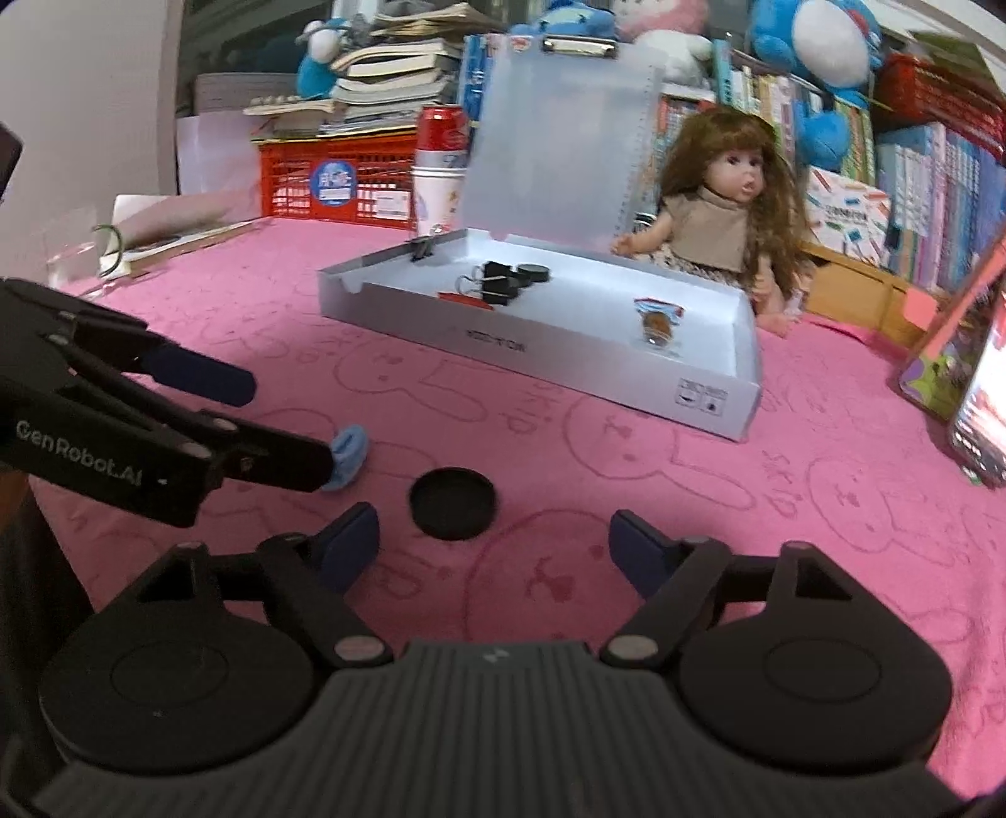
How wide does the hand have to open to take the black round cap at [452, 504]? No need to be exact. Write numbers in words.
three centimetres
